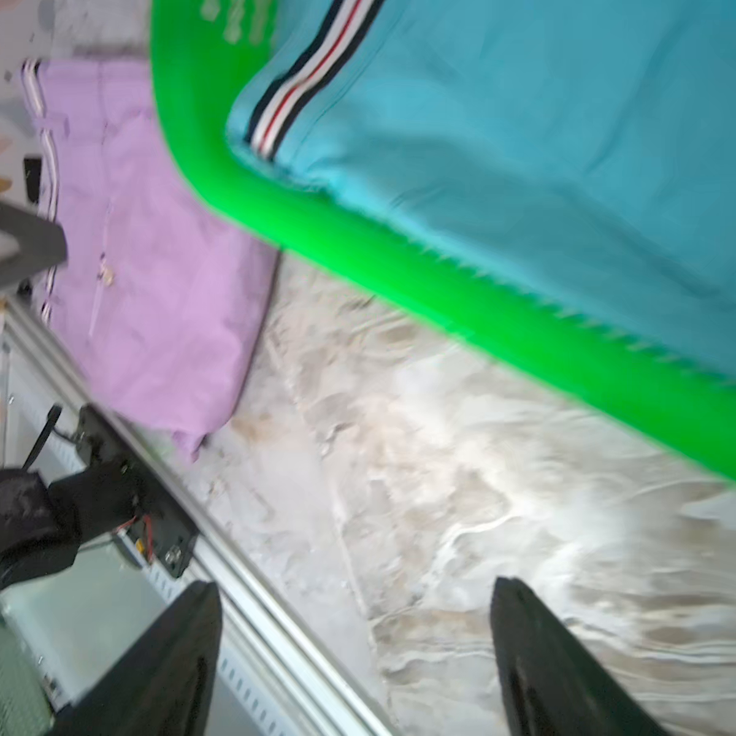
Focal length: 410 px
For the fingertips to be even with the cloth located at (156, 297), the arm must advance 23.9 cm.
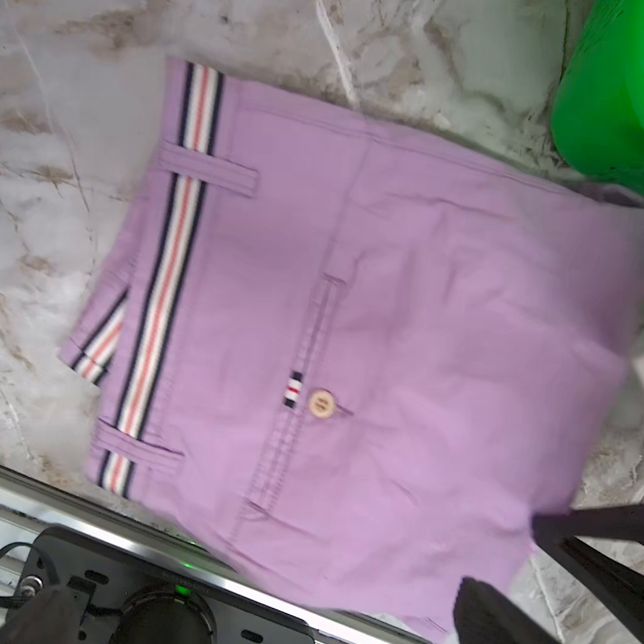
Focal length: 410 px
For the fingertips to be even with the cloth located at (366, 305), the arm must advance 16.0 cm.
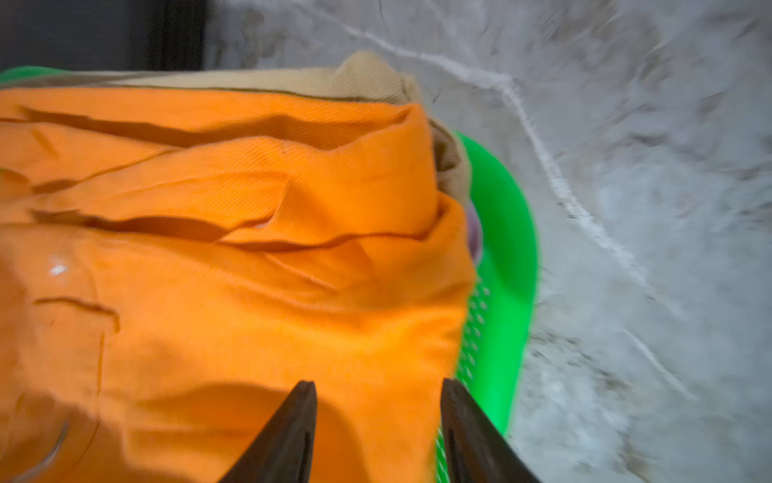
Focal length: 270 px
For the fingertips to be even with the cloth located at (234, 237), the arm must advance 5.2 cm.
